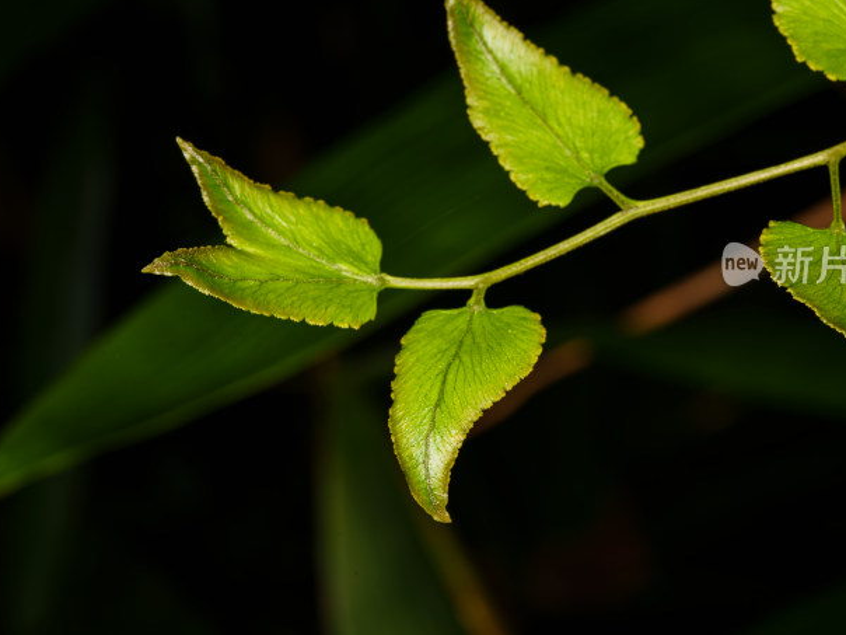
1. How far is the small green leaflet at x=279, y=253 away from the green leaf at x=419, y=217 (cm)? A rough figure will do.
3 centimetres
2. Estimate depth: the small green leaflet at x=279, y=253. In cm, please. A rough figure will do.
12 centimetres
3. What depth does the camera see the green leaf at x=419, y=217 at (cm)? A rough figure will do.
15 centimetres
